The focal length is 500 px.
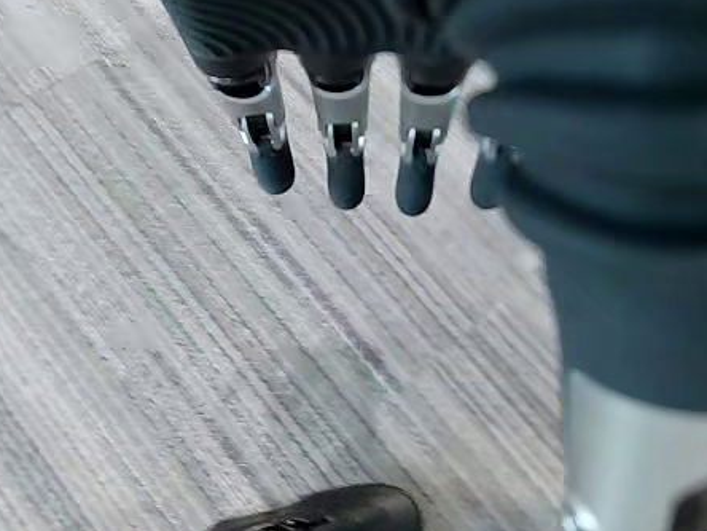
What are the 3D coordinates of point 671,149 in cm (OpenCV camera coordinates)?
(2.7, -1.0, 3.9)

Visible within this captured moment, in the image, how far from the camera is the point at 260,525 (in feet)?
1.33

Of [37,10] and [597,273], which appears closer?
[597,273]

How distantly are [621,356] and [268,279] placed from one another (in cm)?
44.3

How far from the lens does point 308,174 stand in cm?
50.7

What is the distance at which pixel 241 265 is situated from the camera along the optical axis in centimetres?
48.6

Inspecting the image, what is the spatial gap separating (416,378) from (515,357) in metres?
0.10

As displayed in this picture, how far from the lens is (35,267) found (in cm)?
50.8

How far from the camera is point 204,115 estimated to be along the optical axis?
0.53 metres

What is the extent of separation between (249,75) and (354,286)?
1.169 feet

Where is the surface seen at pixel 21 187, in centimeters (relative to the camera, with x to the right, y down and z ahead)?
(-31.6, -7.5, 53.1)

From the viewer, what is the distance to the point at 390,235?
488 mm

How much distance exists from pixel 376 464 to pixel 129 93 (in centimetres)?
44.1

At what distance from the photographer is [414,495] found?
0.43 metres

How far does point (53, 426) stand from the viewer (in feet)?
1.53

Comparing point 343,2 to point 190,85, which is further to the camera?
point 190,85

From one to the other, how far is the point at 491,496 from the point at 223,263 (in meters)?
0.33

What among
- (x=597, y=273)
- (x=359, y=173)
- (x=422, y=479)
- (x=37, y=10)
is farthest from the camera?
(x=37, y=10)

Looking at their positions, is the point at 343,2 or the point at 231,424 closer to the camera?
the point at 343,2

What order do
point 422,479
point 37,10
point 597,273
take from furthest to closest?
point 37,10
point 422,479
point 597,273

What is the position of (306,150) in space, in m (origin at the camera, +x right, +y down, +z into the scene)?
(-0.046, -0.115, 0.515)

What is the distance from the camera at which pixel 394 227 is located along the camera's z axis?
490 mm

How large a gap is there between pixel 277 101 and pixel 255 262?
33.2cm
